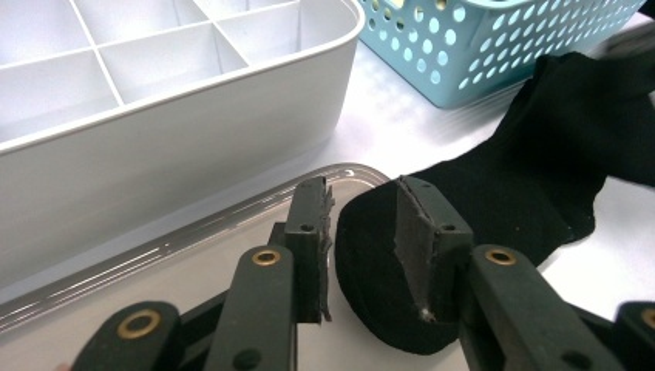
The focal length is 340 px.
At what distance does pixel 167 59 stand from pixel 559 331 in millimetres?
210

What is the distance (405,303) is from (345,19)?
0.483 feet

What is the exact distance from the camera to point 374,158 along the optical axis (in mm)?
218

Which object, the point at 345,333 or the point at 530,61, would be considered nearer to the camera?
the point at 345,333

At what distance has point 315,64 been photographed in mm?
151

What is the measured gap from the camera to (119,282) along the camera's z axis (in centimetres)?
15.4

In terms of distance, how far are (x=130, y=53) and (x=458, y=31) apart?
188mm

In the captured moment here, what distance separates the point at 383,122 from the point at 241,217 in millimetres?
120

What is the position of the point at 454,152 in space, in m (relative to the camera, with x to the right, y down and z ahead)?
(0.086, -0.023, 0.227)

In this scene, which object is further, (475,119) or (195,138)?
(475,119)

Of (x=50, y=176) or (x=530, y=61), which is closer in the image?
(x=50, y=176)

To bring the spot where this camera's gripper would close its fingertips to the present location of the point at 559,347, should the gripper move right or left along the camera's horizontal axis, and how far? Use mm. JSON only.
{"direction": "right", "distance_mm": 23}

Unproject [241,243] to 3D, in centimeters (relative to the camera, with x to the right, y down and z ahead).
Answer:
(-4.5, 3.0, 17.2)

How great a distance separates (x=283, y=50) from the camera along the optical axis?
0.762 feet

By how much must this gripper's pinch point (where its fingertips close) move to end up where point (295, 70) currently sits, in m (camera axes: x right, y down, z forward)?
(-0.024, -0.052, 0.035)

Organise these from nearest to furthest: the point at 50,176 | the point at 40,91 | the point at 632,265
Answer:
the point at 50,176, the point at 40,91, the point at 632,265

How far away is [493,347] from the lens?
0.063 m

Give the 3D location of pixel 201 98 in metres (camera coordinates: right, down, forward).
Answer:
(-0.049, -0.033, 0.128)

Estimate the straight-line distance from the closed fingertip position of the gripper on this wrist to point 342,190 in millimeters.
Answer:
84

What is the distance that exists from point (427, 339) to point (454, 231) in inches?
3.05

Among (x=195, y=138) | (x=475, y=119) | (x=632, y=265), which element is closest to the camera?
(x=195, y=138)

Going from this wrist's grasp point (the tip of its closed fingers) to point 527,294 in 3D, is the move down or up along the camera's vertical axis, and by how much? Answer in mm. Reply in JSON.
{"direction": "down", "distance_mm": 17}

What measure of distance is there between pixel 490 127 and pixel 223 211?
0.642 ft

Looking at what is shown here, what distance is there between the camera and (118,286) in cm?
15.3

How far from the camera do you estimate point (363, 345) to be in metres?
0.150

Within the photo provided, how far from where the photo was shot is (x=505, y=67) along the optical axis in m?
0.254

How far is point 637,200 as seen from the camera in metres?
0.218
